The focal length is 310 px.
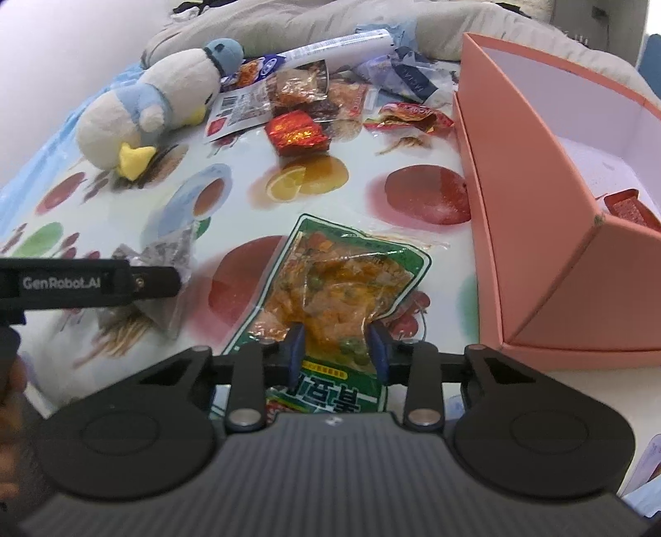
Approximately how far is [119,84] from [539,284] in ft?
3.539

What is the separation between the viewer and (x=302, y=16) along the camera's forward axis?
51.0 cm

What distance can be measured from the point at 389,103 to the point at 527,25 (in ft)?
1.656

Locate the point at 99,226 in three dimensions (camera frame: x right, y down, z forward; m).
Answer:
(-0.258, -0.032, 0.261)

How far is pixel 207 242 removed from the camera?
0.774 ft

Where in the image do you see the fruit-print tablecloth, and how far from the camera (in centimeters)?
(413, 198), 25.7 centimeters

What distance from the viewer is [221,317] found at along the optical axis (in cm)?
19.0

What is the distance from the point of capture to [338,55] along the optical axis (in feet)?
1.297

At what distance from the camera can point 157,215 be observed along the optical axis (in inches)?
10.41

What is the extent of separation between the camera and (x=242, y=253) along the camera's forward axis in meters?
0.225

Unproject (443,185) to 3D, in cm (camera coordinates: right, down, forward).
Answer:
(10.0, -6.6, 26.7)

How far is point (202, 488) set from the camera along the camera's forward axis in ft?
0.116

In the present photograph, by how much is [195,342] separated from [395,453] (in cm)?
16.6

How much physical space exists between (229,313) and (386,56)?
422mm

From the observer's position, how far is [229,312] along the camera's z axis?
0.631 ft

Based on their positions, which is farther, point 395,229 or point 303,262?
point 395,229

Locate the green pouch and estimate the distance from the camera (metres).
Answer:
(330, 281), 0.160 metres

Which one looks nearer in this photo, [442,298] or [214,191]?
[442,298]

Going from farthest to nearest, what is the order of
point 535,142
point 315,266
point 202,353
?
point 315,266 > point 535,142 > point 202,353
